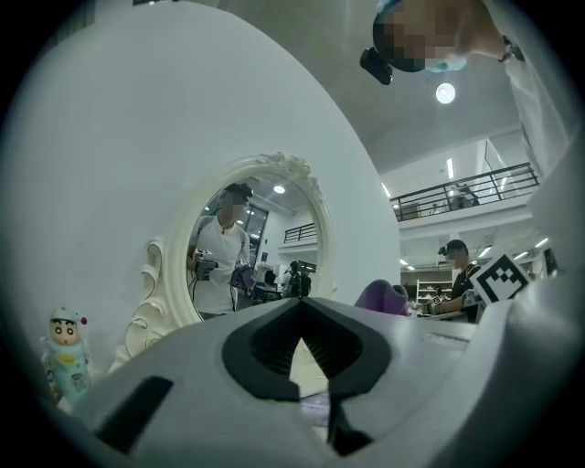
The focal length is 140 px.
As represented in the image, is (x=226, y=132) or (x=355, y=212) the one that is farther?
(x=355, y=212)

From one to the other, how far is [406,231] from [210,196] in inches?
166.41

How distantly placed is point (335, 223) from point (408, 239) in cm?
373.0

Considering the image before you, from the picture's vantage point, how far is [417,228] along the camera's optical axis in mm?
2909

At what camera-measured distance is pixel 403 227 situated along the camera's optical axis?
3.16 meters

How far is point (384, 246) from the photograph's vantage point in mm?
1080

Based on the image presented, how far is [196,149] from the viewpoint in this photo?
29.0 cm

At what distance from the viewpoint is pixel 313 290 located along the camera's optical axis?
0.51 meters

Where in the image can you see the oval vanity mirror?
(247,247)

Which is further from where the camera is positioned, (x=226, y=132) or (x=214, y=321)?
(x=226, y=132)

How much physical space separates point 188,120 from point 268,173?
0.30m

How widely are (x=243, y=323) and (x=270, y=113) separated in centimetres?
69.1

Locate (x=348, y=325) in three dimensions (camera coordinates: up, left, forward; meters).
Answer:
(-0.051, -0.029, 0.064)

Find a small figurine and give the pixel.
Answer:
[64, 361]

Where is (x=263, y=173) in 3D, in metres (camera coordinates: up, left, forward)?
(0.197, 0.109, 0.435)

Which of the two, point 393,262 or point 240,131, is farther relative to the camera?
point 393,262

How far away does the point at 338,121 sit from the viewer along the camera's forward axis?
0.96 metres

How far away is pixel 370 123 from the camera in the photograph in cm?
327.2

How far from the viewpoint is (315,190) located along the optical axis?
538 millimetres
